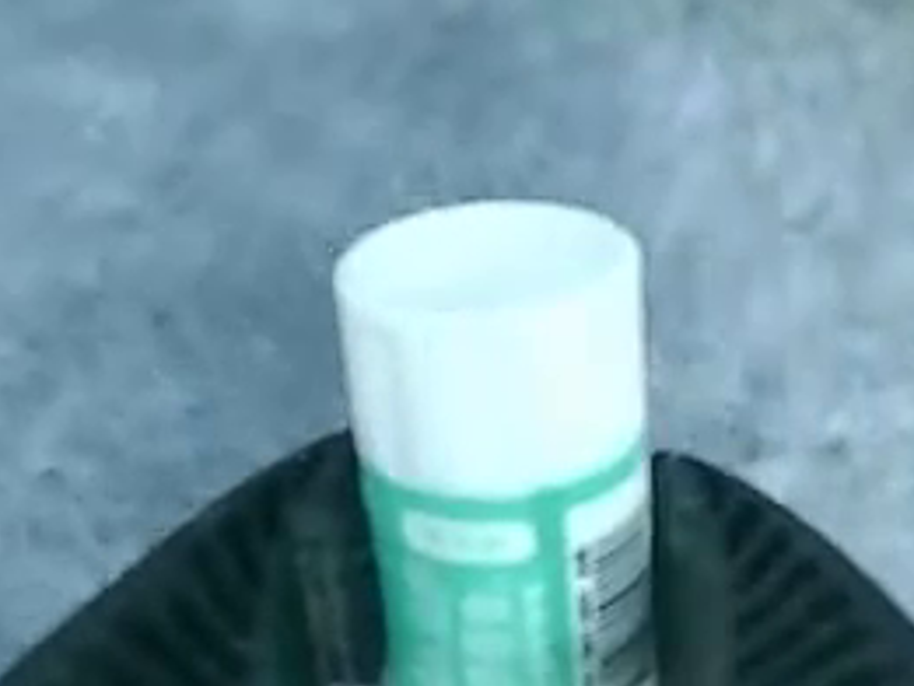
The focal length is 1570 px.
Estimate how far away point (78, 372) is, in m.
0.137
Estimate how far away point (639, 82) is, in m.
0.126
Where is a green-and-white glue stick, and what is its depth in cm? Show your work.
Position in the image: (492, 376)
Edge pixels: (391, 627), (650, 615)
Apparent size = sqrt((650 - 391)^2 + (627 - 615)^2) = 259 px
Real size: about 1.9 cm
Depth = focal length * real size / apparent size = 1570 * 1.9 / 259 = 11.5 cm
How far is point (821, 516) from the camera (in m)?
0.136
